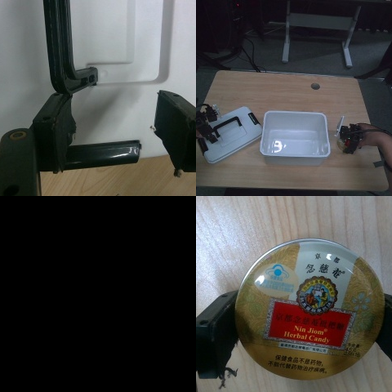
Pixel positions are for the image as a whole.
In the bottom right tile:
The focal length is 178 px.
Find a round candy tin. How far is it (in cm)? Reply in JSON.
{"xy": [310, 308], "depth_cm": 7.1}
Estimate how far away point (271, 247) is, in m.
0.095
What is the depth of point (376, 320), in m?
0.075
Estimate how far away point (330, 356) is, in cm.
7.8
